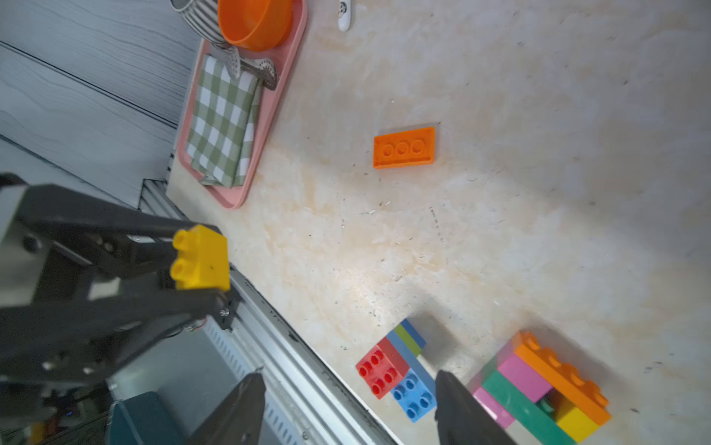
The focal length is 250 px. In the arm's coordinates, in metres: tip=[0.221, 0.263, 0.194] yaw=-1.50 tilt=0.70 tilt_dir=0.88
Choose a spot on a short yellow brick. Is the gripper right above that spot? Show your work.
Short yellow brick: pixel (202, 258)
Where the gripper would land: (446, 291)
Offset right in the picture: about -0.074 m
Offset up in the picture: about 0.040 m
Picture right, in the arm's axes = (cos(yaw), sin(yaw)) = (cos(-1.50), sin(-1.50)) = (0.071, -0.997)
Picture up, in the arm's axes = (-sin(yaw), cos(yaw)) = (0.997, 0.071)
Move = offset right * picture right + offset up * picture up = -0.074 * (0.071, -0.997) + 0.040 * (0.997, 0.071) = (0.035, 0.077) m
Target = tip + move = (0.221, 0.263) + (0.035, 0.077) = (0.256, 0.340) m
Distance to move = sqrt(0.035^2 + 0.077^2) = 0.085 m
Lined up (within 0.02 m)? 0.085 >= 0.02, so no
